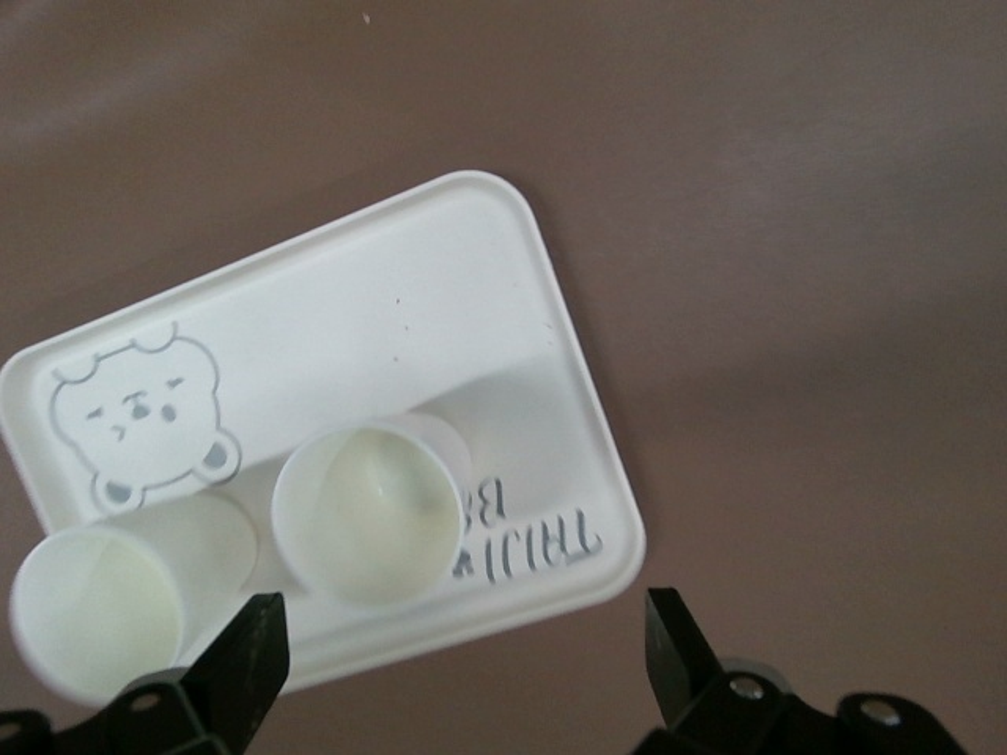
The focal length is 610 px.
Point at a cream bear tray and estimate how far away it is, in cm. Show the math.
Location: (417, 302)
Edges: (245, 260), (388, 662)
Span in the image = √((388 − 245)² + (662 − 260)²) = 427 px
Real span ≈ 23.0 cm
Depth = focal length × real span / span in the image = 610 × 23.0 / 427 = 32.9 cm
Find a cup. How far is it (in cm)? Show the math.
Location: (368, 518)
Edges: (358, 424), (391, 605)
Span in the image = √((391 − 358)² + (605 − 424)²) = 184 px
Real span ≈ 8.3 cm
Depth = focal length × real span / span in the image = 610 × 8.3 / 184 = 27.5 cm
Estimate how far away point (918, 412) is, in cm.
29.1
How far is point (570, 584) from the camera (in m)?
0.317
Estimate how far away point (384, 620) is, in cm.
33.2
